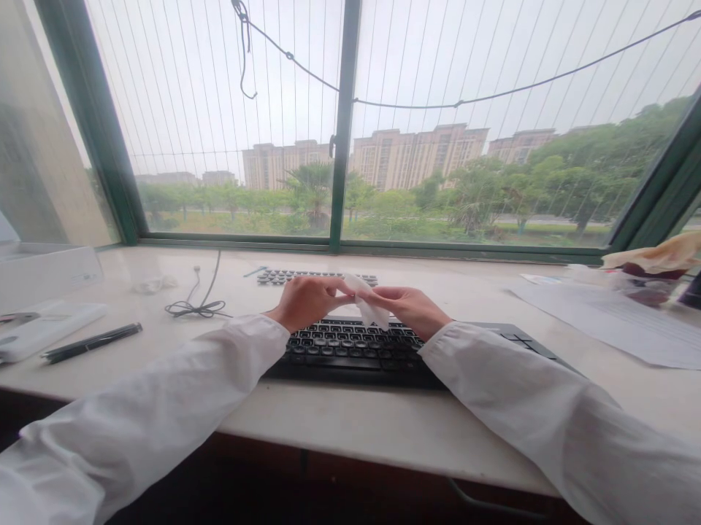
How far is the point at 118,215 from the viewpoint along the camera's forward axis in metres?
0.817

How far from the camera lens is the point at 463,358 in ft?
0.845

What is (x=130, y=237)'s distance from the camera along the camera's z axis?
34.80 inches

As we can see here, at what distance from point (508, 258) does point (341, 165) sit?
2.458 feet

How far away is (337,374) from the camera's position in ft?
0.910

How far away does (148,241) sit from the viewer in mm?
921

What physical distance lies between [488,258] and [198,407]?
3.355 feet

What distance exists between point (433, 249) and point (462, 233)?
21.316 feet

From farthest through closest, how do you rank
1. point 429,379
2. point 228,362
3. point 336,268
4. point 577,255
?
point 577,255, point 336,268, point 429,379, point 228,362

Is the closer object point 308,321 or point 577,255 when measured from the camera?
point 308,321

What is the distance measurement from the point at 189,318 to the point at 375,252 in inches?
27.28

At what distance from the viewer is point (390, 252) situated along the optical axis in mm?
922

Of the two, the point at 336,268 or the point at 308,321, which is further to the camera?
the point at 336,268

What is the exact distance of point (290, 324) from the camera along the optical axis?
0.284 m

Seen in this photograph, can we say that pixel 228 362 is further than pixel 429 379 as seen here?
No

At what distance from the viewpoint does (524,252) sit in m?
0.982

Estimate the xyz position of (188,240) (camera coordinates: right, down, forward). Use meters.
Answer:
(-0.729, -0.130, 0.901)

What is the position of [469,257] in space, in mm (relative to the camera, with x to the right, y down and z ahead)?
(433, -23, 951)

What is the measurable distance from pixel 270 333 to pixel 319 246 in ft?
2.210

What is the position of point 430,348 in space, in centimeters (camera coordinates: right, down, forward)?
(8.8, 13.0, 28.2)

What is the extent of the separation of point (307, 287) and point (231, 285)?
34.1cm

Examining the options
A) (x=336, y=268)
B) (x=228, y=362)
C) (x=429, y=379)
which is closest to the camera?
(x=228, y=362)

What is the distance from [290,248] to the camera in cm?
92.3
